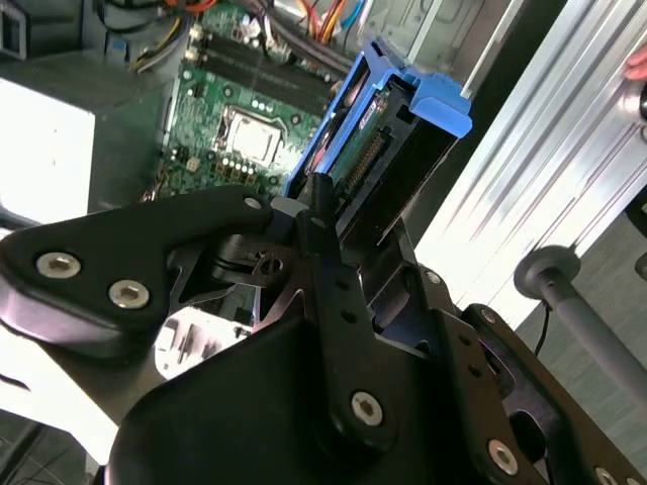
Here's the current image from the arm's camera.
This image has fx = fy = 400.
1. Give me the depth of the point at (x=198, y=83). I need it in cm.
40.6 cm.
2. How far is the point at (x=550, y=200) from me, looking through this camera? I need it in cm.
46.6 cm.
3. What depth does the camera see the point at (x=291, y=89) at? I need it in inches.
15.8 in.
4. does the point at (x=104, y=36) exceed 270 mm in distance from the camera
Yes.
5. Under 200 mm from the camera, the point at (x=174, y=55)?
No.
